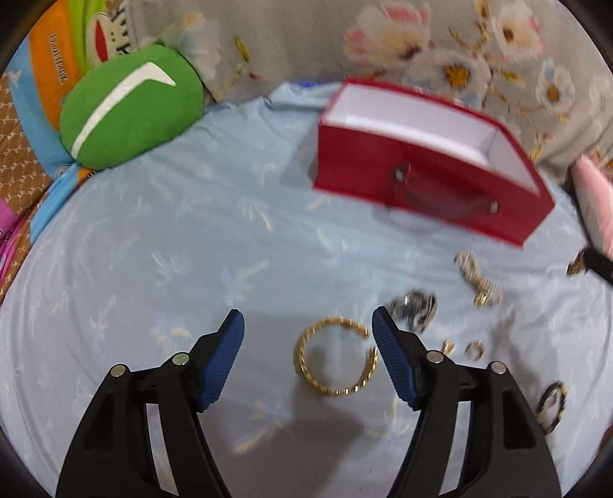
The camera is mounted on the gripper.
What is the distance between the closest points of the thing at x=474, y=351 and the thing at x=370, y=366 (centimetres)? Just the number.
8.1

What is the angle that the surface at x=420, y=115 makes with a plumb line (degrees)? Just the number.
19

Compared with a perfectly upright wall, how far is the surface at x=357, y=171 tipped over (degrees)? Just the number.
2

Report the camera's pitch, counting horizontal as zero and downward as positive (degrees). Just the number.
50

